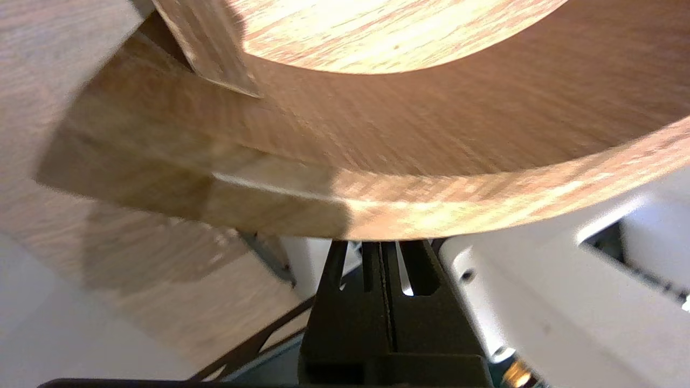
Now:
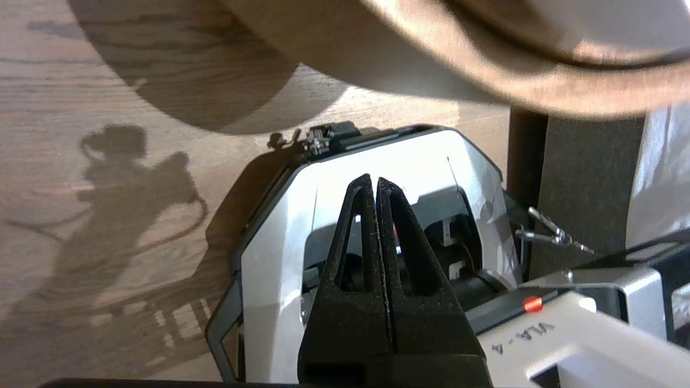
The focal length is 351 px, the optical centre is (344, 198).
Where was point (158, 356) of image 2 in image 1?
[216, 254]
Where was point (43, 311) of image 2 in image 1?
[102, 231]
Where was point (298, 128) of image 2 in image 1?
out of view
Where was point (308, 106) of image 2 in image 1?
out of view
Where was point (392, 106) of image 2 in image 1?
out of view
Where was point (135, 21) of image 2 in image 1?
out of view
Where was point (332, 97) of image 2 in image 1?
out of view
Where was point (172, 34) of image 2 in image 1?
out of view
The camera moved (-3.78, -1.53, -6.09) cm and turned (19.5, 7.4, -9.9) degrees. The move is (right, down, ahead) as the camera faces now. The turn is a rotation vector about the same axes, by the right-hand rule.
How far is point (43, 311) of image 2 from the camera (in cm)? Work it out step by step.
Match in image 1: (102, 231)
Lens distortion: small
Corrected for the turn = (102, 231) rotated by (-19.5, -7.4, 9.9) degrees = (-10, 314)
Parallax in x = -10 - 43 = -53 px
Pixels from centre = -10 - 344 = -354 px
Depth = (focal length * move right - pixels from centre * move ahead) / parallax = (351 * (-3.78) - (-354) * (-6.09)) / (-53) = (-1326.78 - 2155.86) / (-53) = -3482.64 / (-53) = 65.7 cm
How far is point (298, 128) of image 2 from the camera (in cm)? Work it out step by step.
Match in image 1: out of view, so can't triangulate
Estimated depth ≈ 72.1 cm
